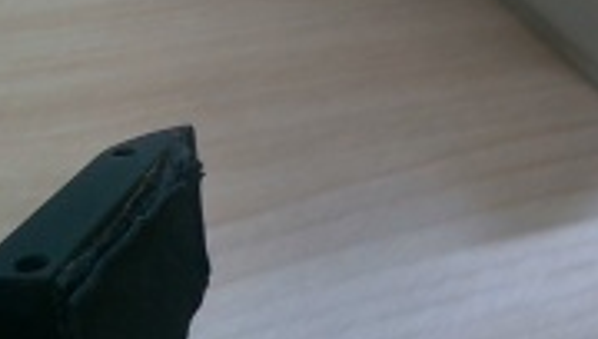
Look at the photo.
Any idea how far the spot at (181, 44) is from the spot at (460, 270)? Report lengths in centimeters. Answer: About 9.8 centimeters
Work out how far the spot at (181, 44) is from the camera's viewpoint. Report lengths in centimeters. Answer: About 20.4 centimeters
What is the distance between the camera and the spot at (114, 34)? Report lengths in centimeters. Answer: About 20.7 centimeters
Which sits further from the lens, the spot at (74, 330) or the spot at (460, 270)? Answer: The spot at (460, 270)
